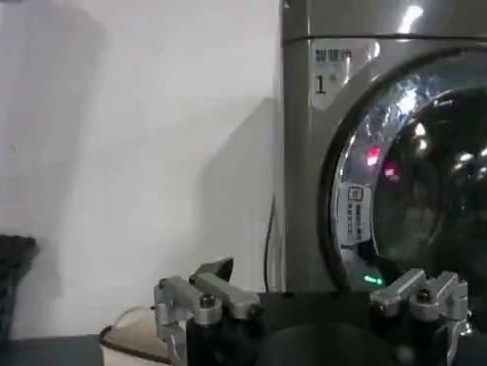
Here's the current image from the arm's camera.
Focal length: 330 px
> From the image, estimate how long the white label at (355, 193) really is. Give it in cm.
10.1 centimeters
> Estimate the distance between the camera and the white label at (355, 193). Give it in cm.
55.8 centimeters
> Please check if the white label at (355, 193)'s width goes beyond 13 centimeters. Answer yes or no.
No
